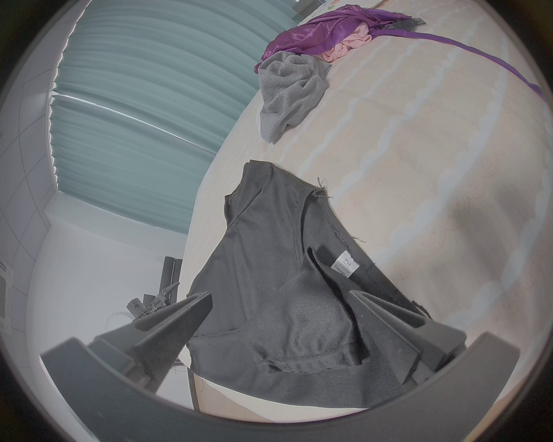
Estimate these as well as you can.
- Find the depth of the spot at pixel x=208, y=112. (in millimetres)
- ~1151 millimetres
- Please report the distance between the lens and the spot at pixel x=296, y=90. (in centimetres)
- ~20.6 centimetres
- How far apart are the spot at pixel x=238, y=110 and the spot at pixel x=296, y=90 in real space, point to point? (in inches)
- ~53.2 inches
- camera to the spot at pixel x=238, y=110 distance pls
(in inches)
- ~47.0 inches
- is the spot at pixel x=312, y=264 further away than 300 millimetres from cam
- No
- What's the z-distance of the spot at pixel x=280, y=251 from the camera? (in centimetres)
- ~18.7 centimetres
